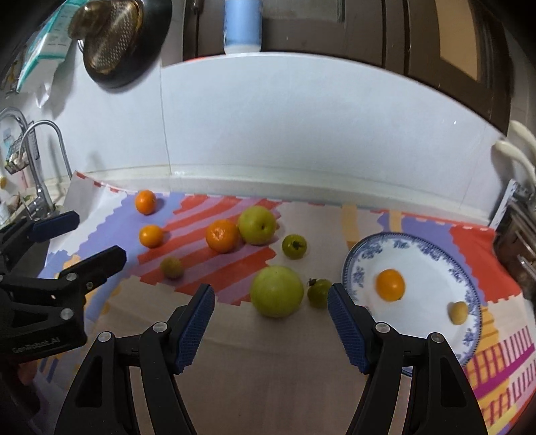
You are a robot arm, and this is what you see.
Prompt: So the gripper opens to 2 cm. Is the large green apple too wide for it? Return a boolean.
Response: true

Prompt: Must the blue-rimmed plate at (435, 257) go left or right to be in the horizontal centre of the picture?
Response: left

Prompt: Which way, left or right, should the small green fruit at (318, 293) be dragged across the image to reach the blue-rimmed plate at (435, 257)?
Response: right

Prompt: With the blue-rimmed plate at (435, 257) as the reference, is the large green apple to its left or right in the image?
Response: left

